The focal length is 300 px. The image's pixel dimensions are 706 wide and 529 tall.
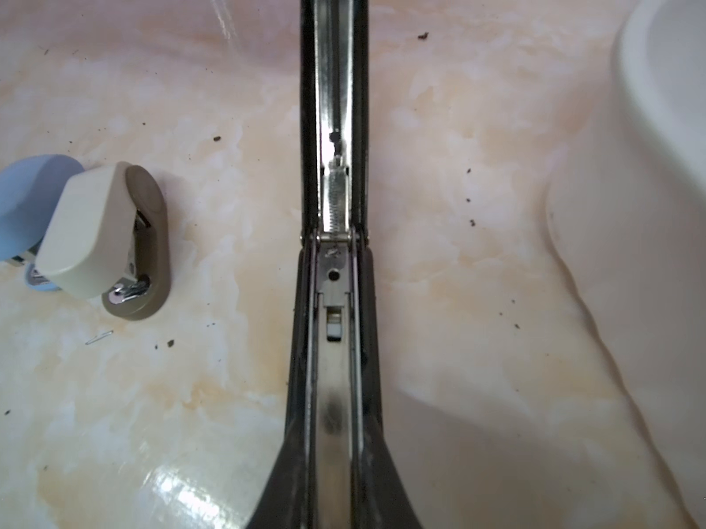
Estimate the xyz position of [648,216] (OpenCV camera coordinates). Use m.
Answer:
(0.072, -0.011, 0.078)

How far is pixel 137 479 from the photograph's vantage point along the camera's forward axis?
10.3 cm

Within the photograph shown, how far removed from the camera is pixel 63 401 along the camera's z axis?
11.4cm

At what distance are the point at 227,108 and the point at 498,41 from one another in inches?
6.50

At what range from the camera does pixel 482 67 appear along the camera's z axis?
0.174 meters

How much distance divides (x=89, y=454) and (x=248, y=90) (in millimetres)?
188

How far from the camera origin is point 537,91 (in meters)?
0.165

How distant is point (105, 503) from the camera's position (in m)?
0.100

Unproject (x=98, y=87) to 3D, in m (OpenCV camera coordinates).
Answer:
(-0.173, -0.113, 0.188)

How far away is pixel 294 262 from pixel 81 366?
0.101 m

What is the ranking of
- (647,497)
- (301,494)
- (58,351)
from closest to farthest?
(301,494) → (647,497) → (58,351)

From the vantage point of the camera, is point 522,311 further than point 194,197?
No

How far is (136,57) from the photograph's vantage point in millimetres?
198

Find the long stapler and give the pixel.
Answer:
(334, 320)

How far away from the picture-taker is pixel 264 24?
203mm

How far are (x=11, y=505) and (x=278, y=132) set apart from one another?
187mm

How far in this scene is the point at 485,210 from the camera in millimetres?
139
